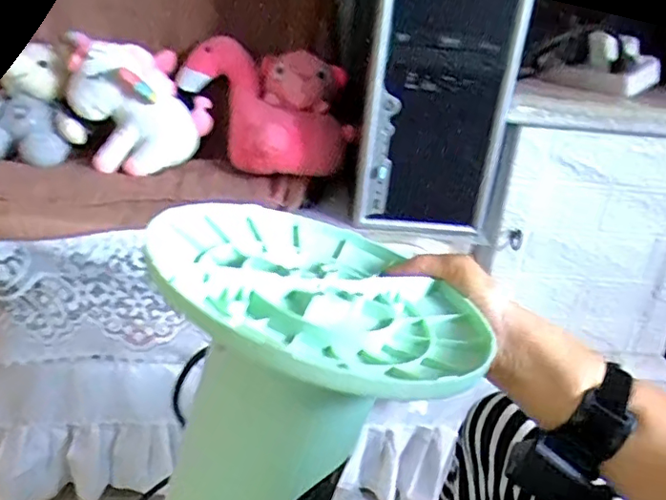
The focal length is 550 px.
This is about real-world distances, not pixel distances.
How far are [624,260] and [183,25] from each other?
0.788 m

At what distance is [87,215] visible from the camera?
731 millimetres

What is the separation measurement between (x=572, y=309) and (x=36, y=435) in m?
0.903

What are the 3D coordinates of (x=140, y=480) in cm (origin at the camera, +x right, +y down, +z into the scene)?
(-32.4, 38.8, 92.8)

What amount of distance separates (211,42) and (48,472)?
28.82 inches

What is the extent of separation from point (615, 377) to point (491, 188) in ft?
1.540

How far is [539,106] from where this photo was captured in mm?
754

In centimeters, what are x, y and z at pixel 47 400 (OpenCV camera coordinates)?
(-44.5, 23.4, 85.8)

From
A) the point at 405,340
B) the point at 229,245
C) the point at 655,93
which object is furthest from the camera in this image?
the point at 655,93

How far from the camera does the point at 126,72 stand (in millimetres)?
750

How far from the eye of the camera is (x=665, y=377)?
3.258 ft

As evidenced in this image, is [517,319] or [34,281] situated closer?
[517,319]

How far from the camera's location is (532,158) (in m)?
0.812

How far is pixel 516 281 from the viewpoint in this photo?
3.002ft

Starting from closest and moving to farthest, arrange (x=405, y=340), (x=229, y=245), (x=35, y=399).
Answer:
(x=405, y=340) → (x=229, y=245) → (x=35, y=399)

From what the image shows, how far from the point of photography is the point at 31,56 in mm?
794

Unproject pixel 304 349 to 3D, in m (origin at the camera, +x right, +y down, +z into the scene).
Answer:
(-0.016, 0.057, 0.314)

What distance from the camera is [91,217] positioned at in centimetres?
73.0

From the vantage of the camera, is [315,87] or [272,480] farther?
[315,87]

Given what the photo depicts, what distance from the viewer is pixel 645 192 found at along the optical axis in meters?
0.880

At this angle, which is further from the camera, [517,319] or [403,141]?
[403,141]

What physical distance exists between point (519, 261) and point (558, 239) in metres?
0.070

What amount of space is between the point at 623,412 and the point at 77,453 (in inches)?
32.77
